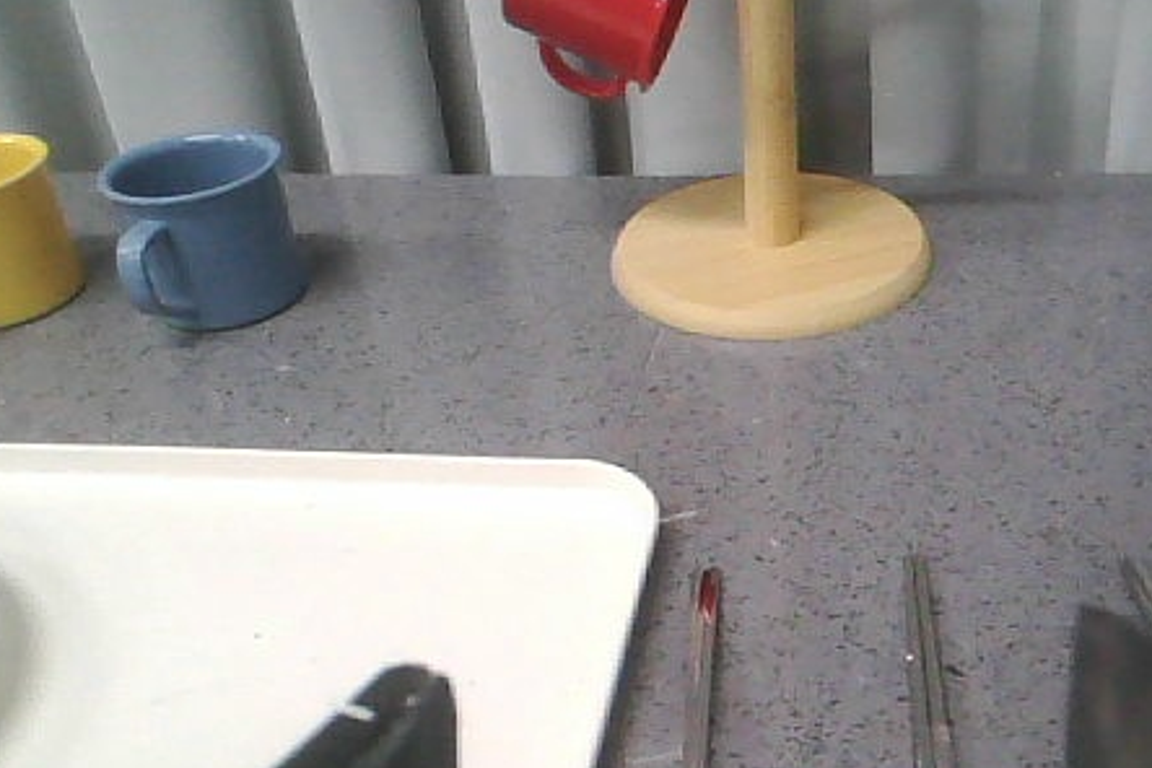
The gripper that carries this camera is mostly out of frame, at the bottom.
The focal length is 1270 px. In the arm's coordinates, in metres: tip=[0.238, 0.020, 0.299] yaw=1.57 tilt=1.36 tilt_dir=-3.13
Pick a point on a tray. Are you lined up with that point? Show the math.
Tray: pixel (195, 603)
Going straight down, the gripper lands: below the picture
Offset right in the picture ≈ -0.200 m
Offset up in the picture ≈ 0.237 m
Picture right, in the arm's axes = (cos(yaw), sin(yaw)) = (cos(1.57), sin(1.57)) = (0.001, 1.000)
Picture up, in the arm's axes = (-sin(yaw), cos(yaw)) = (-1.000, 0.001)
Move = offset right * picture right + offset up * picture up = -0.200 * (0.001, 1.000) + 0.237 * (-1.000, 0.001) = (-0.237, -0.200) m
Goal = tip + move = (0.238, 0.020) + (-0.237, -0.200) = (0.001, -0.180) m
Length of the move = sqrt((-0.237)^2 + (-0.200)^2) = 0.310 m
Lined up (within 0.02 m)? 0.310 >= 0.02, so no
